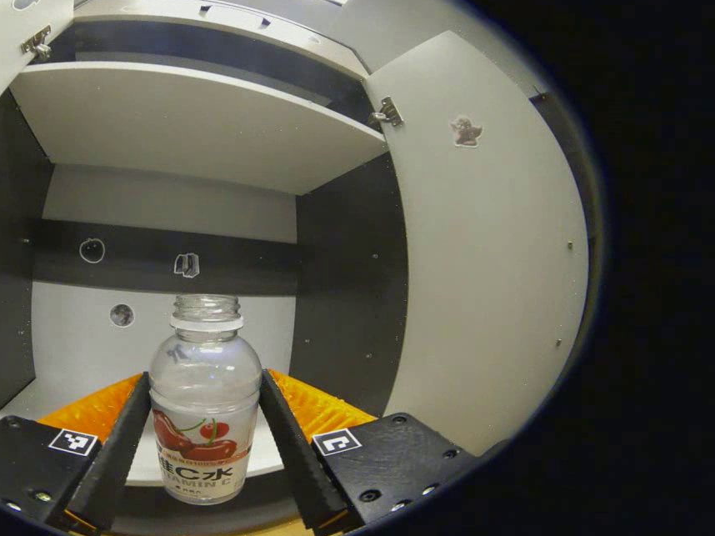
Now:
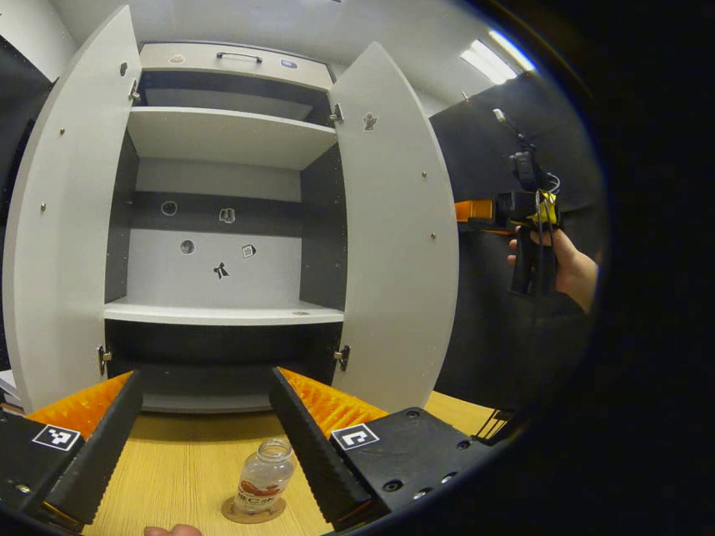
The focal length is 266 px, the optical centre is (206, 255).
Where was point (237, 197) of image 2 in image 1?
[203, 234]
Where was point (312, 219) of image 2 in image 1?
[313, 268]
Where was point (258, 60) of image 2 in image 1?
[265, 21]
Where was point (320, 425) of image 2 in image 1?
on the gripper
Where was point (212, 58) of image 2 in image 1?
[193, 10]
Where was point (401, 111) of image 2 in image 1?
[520, 129]
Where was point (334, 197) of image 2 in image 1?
[372, 249]
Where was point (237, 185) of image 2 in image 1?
[204, 214]
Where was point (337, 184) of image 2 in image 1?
[382, 228]
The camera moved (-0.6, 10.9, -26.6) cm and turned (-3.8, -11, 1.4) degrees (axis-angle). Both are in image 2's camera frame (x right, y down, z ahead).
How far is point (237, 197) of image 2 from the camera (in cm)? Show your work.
Same point in image 1: (203, 234)
Lens distortion: too large to triangulate
Depth by eye ≈ 69.4 cm
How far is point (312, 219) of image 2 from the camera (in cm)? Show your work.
Same point in image 1: (313, 268)
Lens distortion: too large to triangulate
Depth by eye ≈ 63.6 cm
